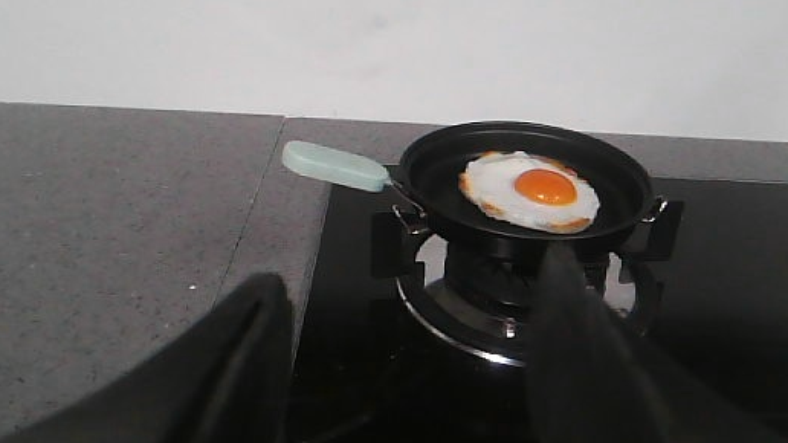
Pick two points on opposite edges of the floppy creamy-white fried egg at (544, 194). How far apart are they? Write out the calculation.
True size ≈ 9.4 cm
Endpoints: (462, 172), (598, 210)
Size in the image = √((598 - 462)² + (210 - 172)²) = 141 px
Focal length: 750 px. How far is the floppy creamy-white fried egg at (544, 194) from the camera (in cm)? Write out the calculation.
Distance = focal length × true size / size in the image = 750 × 9.4 / 141 = 50.0 cm
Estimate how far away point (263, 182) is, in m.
0.636
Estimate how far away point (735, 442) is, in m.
0.075
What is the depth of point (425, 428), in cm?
40.3
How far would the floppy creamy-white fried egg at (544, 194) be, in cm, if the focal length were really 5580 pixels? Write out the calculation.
Distance = focal length × true size / size in the image = 5580 × 9.4 / 141 = 372.0 cm
